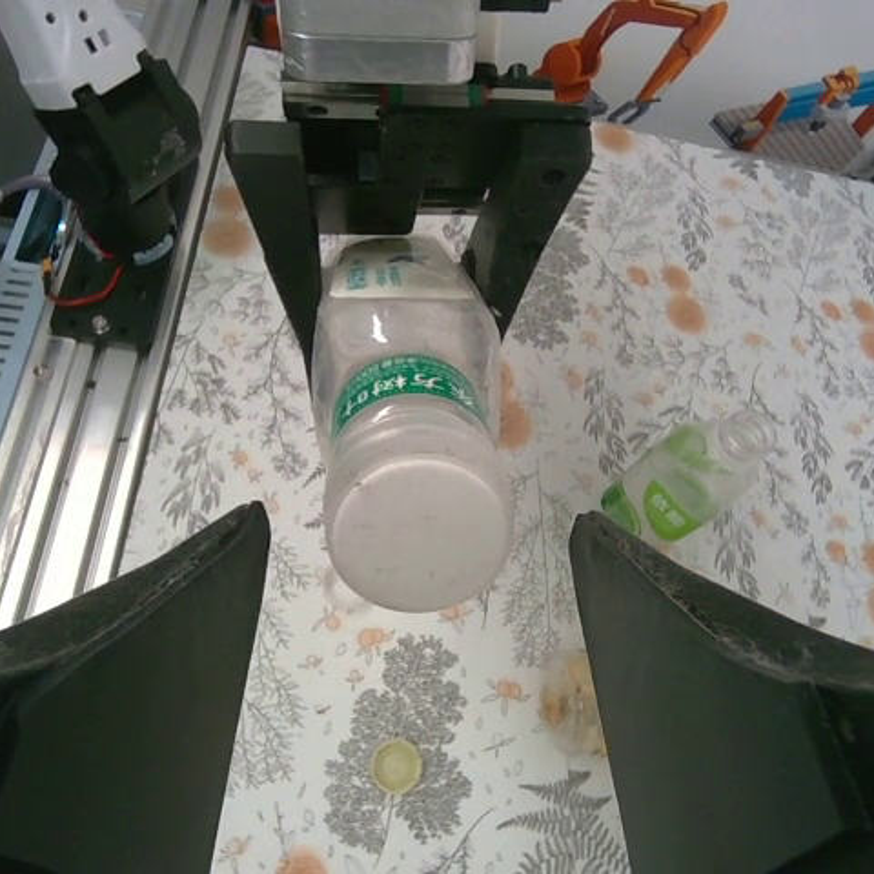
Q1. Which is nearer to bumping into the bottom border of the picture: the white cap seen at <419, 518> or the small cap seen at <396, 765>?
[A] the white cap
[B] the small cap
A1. [B]

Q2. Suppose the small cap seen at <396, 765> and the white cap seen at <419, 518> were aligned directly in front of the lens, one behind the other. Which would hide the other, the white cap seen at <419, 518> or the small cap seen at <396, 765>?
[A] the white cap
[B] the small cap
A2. [A]

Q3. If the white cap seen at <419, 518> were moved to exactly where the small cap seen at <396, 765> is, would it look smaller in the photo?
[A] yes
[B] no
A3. [A]

